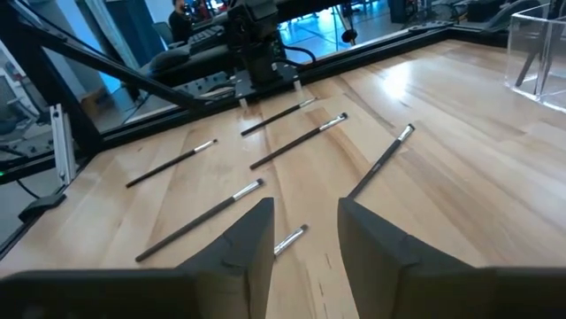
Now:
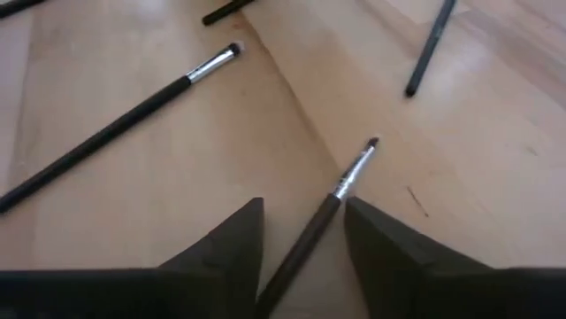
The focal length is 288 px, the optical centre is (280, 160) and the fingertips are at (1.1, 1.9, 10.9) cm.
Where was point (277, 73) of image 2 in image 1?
[279, 193]
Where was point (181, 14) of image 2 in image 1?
[241, 163]
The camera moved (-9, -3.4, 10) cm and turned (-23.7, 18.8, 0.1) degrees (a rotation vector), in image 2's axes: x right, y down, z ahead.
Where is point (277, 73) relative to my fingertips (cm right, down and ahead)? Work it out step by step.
Same point in image 1: (279, 193)
Lens distortion: small
Without the rotation = (279, 193) rotated by (23.7, -18.8, -0.1) degrees = (177, 68)
Disparity in x = 177 - 277 = -100 px
Pixels from centre = 177 - 280 = -103 px
Depth = (focal length * move right - pixels from centre * move ahead) / disparity = (288 * (-9) - (-103) * 10) / (-100) = (-2592 - (-1030)) / (-100) = -1562 / (-100) = 15.6 cm
Right of the camera = (x - centre x) * depth / focal length = (277 - 280) * 15.6 / 288 = -0.2 cm
Down from the camera = (y - centre y) * depth / focal length = (73 - 160) * 15.6 / 288 = -4.7 cm
From the fingertips = (right, down, depth) - fingertips = (-0.2, -4.7, 15.6) - (1.1, 1.9, 10.9) = (-1.3, -6.6, 4.7) cm
Between the fingers? no
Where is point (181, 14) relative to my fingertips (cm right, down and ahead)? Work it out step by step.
Same point in image 1: (241, 163)
Lens distortion: small
Without the rotation = (241, 163) rotated by (23.7, -18.8, -0.1) degrees = (126, 29)
Disparity in x = 126 - 181 = -55 px
Pixels from centre = 126 - 280 = -154 px
Depth = (focal length * move right - pixels from centre * move ahead) / disparity = (288 * (-9) - (-154) * 10) / (-55) = (-2592 - (-1540)) / (-55) = -1052 / (-55) = 19.1 cm
Right of the camera = (x - centre x) * depth / focal length = (181 - 280) * 19.1 / 288 = -6.6 cm
Down from the camera = (y - centre y) * depth / focal length = (14 - 160) * 19.1 / 288 = -9.7 cm
From the fingertips = (right, down, depth) - fingertips = (-6.6, -9.7, 19.1) - (1.1, 1.9, 10.9) = (-7.7, -11.6, 8.2) cm
Between the fingers? no
